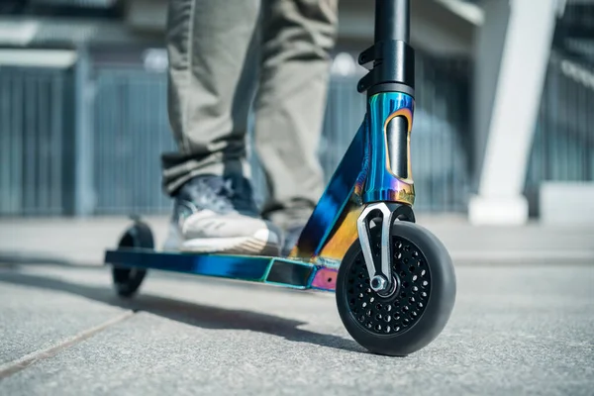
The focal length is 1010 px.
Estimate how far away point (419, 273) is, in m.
0.838
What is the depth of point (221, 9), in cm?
105.1
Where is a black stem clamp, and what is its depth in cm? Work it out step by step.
Position in the image: (388, 67)
Edge pixels: (357, 86), (414, 52)
Size in the image = √((414 - 357)² + (86 - 52)²) = 66 px
True size ≈ 5.8 cm
Distance from the camera = focal length · true size / size in the image = 1010 · 5.8 / 66 = 88.8 cm
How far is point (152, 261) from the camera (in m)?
1.139
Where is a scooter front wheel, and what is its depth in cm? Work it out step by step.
Position in the image: (405, 297)
Edge pixels: (366, 347), (431, 233)
Size in the image = √((431 - 366)² + (347 - 233)²) = 131 px
True size ≈ 11.0 cm
Distance from the camera = focal length · true size / size in the image = 1010 · 11.0 / 131 = 84.8 cm
